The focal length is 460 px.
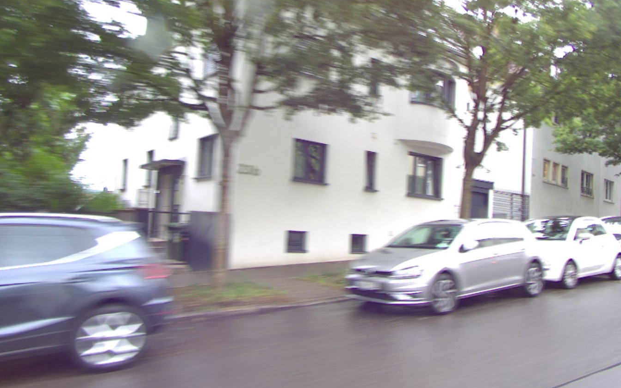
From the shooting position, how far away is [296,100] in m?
9.16

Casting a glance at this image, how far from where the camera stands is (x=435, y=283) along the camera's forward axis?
23.3ft

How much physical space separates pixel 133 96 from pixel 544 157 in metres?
20.6

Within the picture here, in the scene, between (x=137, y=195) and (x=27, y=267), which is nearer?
(x=27, y=267)

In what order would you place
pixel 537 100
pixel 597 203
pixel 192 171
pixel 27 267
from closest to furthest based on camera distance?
pixel 27 267 → pixel 537 100 → pixel 192 171 → pixel 597 203

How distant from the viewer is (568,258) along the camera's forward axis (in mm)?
9894

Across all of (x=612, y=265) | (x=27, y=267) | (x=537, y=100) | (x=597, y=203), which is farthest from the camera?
(x=597, y=203)

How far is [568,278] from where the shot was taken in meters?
9.86

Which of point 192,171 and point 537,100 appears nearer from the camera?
point 537,100

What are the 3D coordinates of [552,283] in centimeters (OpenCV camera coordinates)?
(507, 182, 986)

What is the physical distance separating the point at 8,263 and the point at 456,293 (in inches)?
245

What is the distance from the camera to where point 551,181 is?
23.6 metres

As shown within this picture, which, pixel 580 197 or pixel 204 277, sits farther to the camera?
pixel 580 197

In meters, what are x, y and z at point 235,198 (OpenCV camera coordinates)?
(-1.99, 0.11, 11.98)

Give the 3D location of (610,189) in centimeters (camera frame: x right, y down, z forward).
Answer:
(1905, -23, 3028)

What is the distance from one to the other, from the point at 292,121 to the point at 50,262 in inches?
376

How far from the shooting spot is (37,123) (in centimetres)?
1390

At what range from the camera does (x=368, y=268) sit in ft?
24.1

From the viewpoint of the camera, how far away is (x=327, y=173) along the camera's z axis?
547 inches

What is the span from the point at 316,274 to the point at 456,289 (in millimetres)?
3605

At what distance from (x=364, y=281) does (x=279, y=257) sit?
581 cm

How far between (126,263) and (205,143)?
33.5 feet

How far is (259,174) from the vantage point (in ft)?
40.8
